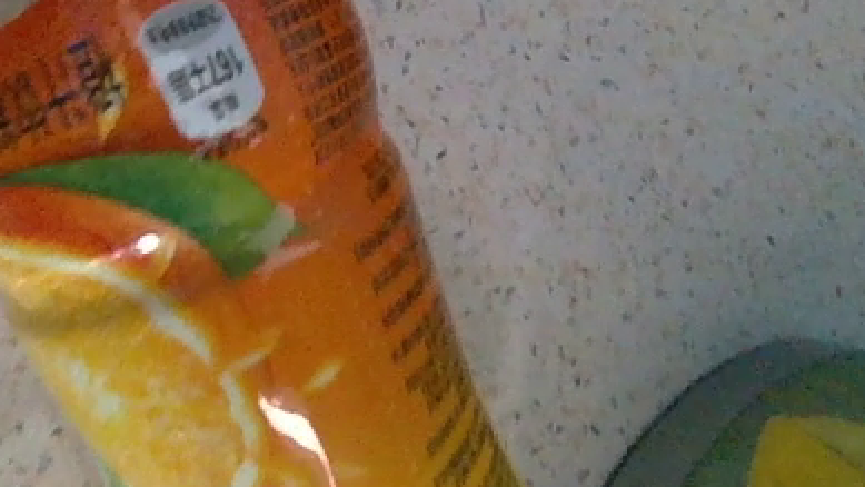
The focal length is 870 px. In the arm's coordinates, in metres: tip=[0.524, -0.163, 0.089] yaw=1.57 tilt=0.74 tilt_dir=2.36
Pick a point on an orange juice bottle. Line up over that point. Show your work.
Orange juice bottle: pixel (245, 361)
Spot straight below the gripper: (264, 422)
Offset right in the picture ≈ -0.002 m
Offset up in the picture ≈ 0.008 m
Picture right, in the arm's axes = (cos(yaw), sin(yaw)) = (cos(1.57), sin(1.57)) = (0.001, 1.000)
Picture up, in the arm's axes = (-sin(yaw), cos(yaw)) = (-1.000, 0.001)
Move = offset right × picture right + offset up × picture up = -0.002 × (0.001, 1.000) + 0.008 × (-1.000, 0.001) = (-0.008, -0.002) m
New position = tip + move = (0.524, -0.163) + (-0.008, -0.002) = (0.516, -0.165) m
Distance to move = √((-0.008)² + (-0.002)²) = 0.008 m
Lined up already (within 0.02 m)? 0.008 < 0.02, so yes
